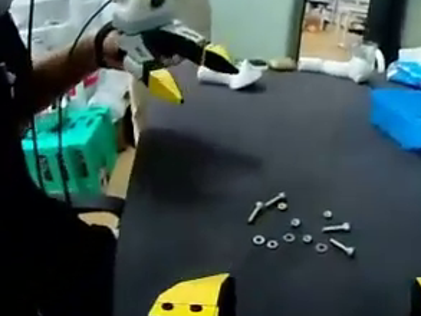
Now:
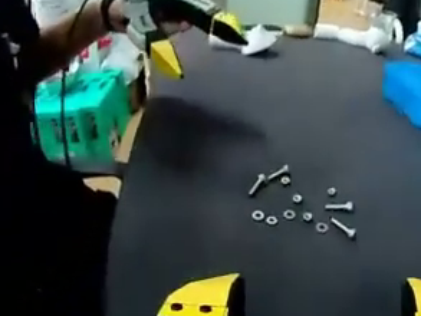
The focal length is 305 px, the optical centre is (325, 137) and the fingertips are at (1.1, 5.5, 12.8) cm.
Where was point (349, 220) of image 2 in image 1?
[347, 239]
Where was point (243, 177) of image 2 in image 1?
[241, 205]
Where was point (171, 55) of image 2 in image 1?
[171, 81]
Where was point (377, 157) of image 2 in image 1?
[369, 179]
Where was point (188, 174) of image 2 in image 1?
[188, 203]
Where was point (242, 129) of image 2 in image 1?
[236, 159]
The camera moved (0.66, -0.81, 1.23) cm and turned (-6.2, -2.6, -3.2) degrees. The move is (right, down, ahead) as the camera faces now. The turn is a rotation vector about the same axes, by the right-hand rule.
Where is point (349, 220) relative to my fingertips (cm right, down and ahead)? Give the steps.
Same point in image 1: (347, 239)
Lens distortion: too large to triangulate
Depth: about 26.2 cm
Right of the camera: about 2.1 cm
Down from the camera: about 7.4 cm
From the fingertips = (right, down, depth) - fingertips = (2.1, 7.4, 26.2) - (1.1, 5.5, 12.8) = (1.0, 1.9, 13.4) cm
Between the fingers? no
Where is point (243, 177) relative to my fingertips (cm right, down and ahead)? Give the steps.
Same point in image 1: (241, 205)
Lens distortion: too large to triangulate
Depth: about 28.3 cm
Right of the camera: about -7.8 cm
Down from the camera: about 3.9 cm
From the fingertips = (right, down, depth) - fingertips = (-7.8, 3.9, 28.3) - (1.1, 5.5, 12.8) = (-8.9, -1.6, 15.5) cm
Between the fingers? no
